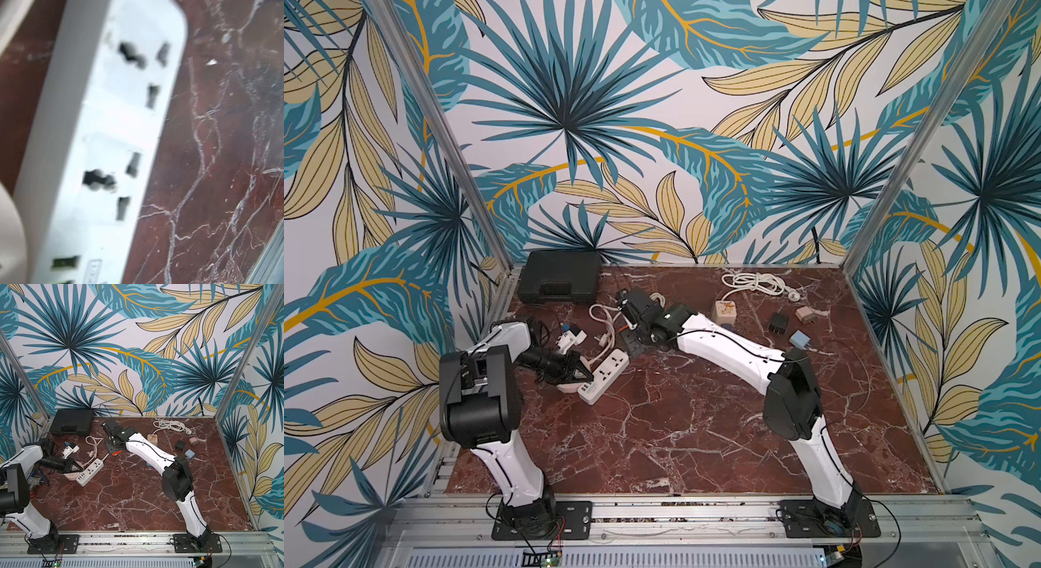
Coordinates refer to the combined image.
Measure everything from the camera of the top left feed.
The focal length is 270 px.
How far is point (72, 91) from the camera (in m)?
0.100
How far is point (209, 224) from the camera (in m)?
0.263
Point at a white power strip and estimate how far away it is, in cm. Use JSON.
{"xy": [110, 145], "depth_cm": 11.0}
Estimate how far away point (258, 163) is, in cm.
33.3
